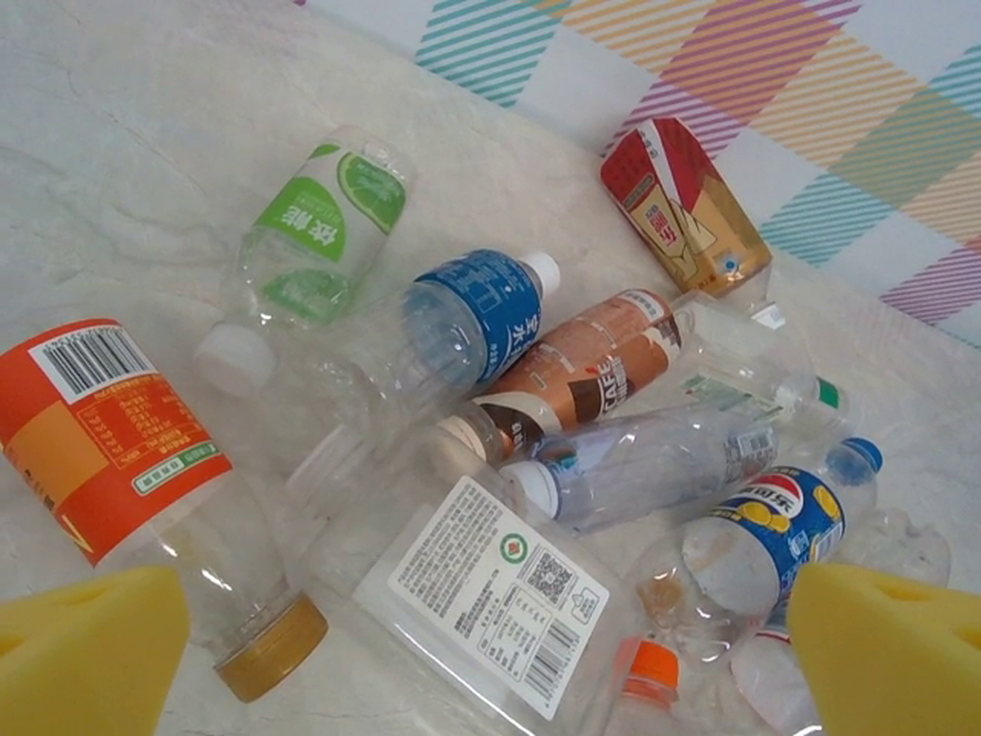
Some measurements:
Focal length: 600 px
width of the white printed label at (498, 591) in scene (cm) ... 6
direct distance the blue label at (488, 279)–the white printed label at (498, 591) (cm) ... 15
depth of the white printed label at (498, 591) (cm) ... 25
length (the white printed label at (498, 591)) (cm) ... 8
